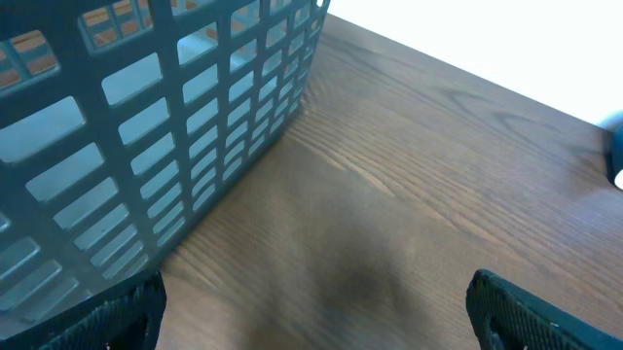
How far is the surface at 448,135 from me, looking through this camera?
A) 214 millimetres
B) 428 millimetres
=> B
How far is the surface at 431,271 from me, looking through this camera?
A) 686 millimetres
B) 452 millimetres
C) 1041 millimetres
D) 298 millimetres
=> D
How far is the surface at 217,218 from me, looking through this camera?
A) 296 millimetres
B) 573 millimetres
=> A
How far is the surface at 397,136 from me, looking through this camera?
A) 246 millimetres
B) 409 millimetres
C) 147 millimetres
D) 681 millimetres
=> B
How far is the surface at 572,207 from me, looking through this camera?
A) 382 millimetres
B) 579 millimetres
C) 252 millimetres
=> A
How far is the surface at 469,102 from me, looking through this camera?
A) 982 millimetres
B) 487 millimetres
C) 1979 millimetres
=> B
